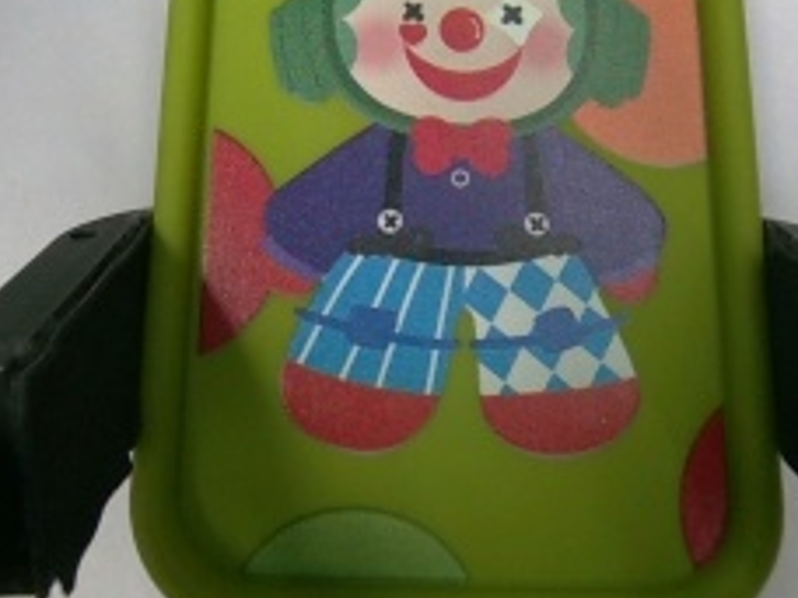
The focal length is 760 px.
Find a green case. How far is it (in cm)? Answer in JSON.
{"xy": [460, 400], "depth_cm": 7.9}
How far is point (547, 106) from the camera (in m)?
0.087
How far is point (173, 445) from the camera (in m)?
0.078
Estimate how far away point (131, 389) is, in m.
0.077
